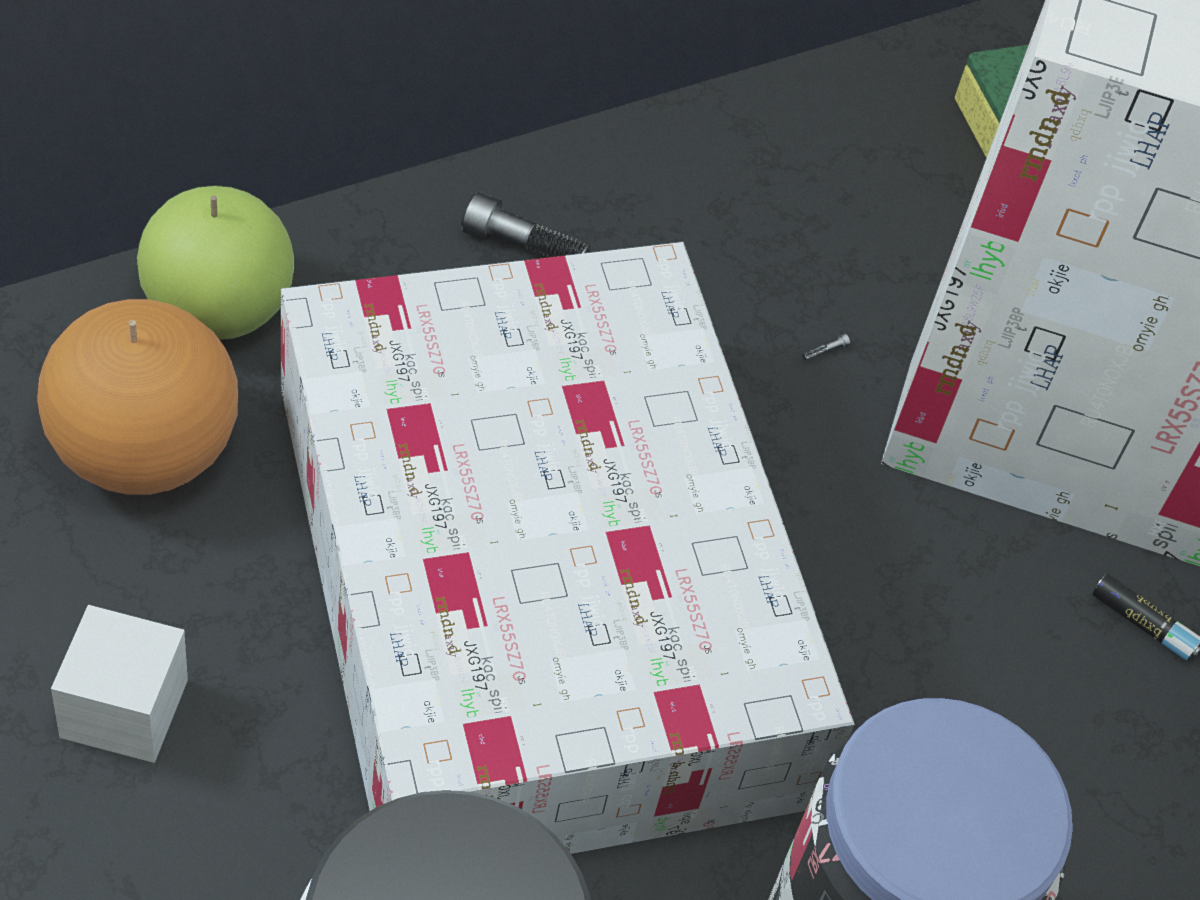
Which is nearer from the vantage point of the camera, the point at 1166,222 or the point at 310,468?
the point at 1166,222

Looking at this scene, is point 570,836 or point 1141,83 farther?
point 570,836

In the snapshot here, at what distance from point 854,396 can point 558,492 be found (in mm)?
176

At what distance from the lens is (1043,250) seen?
0.767 m

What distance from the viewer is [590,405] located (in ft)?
2.639

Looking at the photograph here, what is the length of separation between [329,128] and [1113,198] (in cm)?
66.2

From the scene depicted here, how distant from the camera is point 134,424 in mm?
786

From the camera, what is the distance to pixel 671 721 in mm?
730

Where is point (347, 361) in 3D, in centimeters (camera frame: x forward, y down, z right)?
(80.3, -3.2, -9.3)

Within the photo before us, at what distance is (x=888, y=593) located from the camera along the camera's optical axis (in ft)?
2.783

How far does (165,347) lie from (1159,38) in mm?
362

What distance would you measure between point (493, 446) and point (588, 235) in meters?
0.179

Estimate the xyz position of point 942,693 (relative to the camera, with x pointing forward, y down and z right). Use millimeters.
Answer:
(825, 92, 129)

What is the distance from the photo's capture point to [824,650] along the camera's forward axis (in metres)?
0.754

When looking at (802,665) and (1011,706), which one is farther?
(1011,706)

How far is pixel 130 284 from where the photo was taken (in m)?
0.894

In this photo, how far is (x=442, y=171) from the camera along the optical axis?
95.1 centimetres
